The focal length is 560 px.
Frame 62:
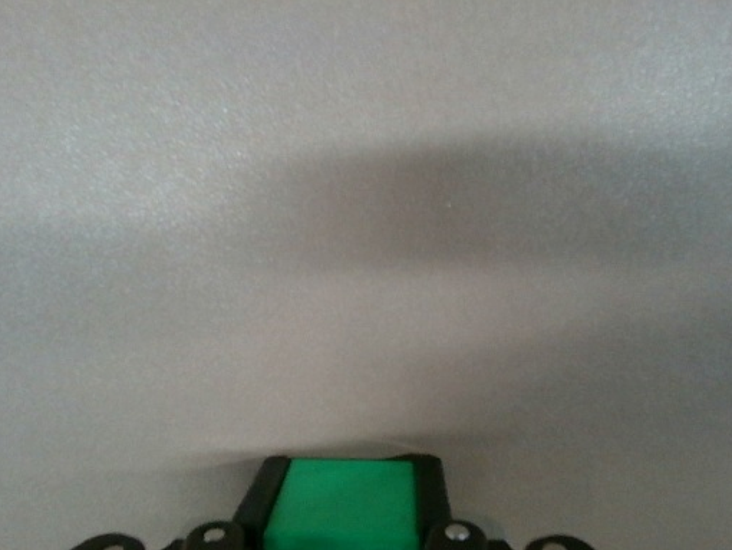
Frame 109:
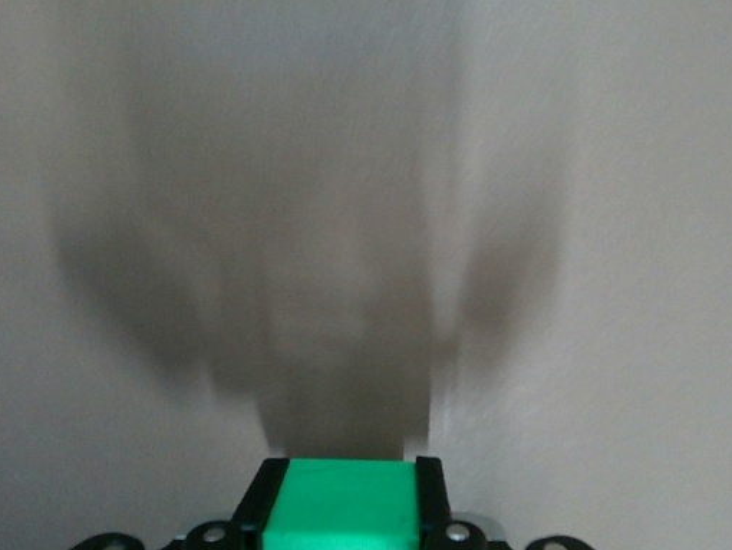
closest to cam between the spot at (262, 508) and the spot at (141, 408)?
the spot at (262, 508)
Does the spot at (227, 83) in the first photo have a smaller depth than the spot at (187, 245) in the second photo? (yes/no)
yes
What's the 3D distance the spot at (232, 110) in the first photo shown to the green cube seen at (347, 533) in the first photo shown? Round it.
4 inches
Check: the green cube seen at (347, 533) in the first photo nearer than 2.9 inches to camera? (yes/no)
no
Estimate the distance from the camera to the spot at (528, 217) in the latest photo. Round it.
6 inches
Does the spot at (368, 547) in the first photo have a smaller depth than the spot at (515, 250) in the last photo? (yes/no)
yes
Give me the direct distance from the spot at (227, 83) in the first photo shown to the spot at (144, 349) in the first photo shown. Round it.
3 inches
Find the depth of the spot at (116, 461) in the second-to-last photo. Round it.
6 inches
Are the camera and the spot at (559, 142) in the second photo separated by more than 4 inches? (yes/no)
yes
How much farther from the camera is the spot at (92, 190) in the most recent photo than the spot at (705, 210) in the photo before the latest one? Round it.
1 inch
